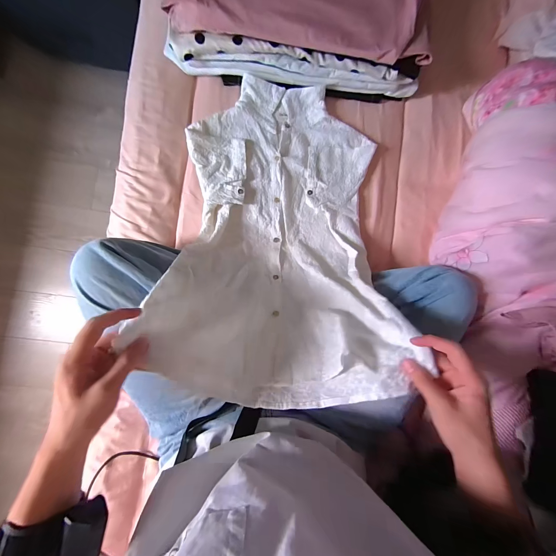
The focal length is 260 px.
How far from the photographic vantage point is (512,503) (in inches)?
10.49

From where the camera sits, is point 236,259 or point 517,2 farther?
point 517,2

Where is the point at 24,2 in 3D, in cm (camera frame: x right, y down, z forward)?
(-82.3, -89.4, 84.0)

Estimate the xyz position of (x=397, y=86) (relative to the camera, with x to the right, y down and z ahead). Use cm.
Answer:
(26.9, -43.1, 58.3)

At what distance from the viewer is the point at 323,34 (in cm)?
49.0

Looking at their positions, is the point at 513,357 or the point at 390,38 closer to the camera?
the point at 513,357

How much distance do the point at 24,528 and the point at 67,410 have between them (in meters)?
0.108

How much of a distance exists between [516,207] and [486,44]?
1.749 feet

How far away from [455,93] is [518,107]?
189 mm

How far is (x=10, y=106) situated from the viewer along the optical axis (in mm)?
975

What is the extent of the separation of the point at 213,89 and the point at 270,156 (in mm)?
208

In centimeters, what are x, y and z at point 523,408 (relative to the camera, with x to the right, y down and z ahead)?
(38.8, 20.7, 41.1)

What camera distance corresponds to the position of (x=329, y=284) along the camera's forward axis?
48.5 cm

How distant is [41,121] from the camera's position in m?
1.011

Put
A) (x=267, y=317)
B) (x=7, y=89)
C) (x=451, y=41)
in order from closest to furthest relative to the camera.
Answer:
(x=267, y=317)
(x=451, y=41)
(x=7, y=89)

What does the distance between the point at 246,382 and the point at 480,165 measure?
0.612 meters

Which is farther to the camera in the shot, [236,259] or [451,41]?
[451,41]

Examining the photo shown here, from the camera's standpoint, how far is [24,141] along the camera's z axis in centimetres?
100.4

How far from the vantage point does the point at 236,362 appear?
417mm

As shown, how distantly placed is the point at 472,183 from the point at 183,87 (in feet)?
2.156

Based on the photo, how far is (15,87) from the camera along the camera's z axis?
96.7 centimetres

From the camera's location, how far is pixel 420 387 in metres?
0.325

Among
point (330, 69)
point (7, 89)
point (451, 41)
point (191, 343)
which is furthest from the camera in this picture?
point (7, 89)
